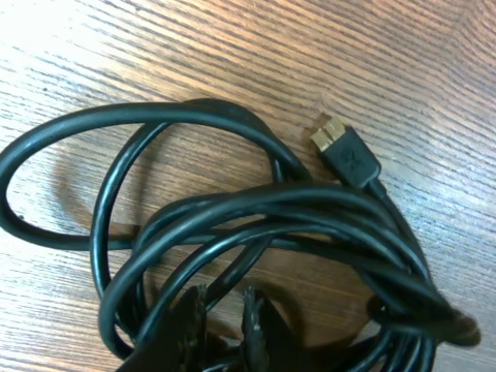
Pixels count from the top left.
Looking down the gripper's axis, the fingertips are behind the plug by 1.6 inches.
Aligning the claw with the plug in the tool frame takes 1.8 inches to the right and 1.0 inches up.
